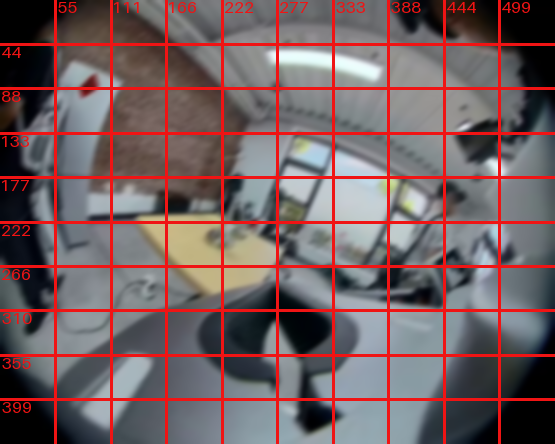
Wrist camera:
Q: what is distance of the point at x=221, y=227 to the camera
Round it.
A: 0.6 m
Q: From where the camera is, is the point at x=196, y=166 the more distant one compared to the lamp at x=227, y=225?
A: Yes
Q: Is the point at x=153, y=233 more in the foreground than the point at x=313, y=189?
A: Yes
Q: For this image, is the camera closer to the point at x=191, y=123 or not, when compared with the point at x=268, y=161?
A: Yes
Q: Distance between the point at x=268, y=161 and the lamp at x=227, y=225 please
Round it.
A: 2.5 m
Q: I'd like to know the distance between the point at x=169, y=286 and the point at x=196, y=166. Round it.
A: 2.1 m
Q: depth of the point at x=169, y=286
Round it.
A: 0.9 m
